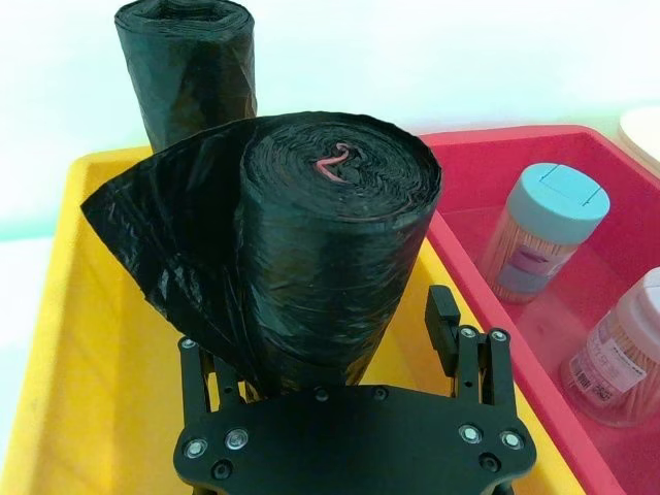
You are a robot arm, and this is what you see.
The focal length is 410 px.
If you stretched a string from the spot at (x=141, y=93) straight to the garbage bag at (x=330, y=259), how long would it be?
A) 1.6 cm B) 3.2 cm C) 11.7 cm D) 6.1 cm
C)
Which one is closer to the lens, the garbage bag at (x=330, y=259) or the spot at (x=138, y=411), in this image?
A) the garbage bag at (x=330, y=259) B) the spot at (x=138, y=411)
A)
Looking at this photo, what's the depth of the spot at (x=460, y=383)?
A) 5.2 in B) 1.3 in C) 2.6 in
A)
